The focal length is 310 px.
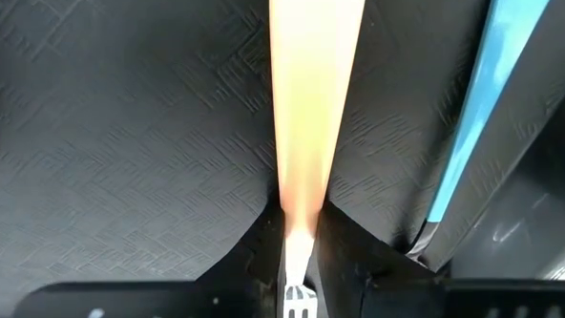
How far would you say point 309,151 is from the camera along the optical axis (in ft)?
0.257

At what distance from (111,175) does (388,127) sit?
0.275 ft

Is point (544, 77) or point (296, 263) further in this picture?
point (296, 263)

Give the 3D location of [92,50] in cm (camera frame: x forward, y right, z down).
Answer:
(7.1, -4.5, -2.5)

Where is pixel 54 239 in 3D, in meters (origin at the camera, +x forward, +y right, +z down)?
(0.110, -0.083, 0.029)

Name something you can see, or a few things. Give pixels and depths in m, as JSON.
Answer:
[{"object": "tines", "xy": [298, 307], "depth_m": 0.126}, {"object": "fork", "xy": [303, 100], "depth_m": 0.071}]

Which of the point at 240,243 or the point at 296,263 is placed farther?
the point at 296,263

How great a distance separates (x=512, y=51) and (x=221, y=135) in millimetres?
76

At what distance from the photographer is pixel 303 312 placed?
13.0cm

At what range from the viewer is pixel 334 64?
66mm

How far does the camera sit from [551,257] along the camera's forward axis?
0.121 m

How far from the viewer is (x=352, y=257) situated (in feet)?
0.218

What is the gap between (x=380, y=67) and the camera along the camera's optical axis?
0.076 meters

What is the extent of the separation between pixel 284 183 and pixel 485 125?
5.9 cm

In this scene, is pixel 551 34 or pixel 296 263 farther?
pixel 296 263

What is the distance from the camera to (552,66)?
0.254ft

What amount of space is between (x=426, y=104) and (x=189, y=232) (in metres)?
0.087

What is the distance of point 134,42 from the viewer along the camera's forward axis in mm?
71
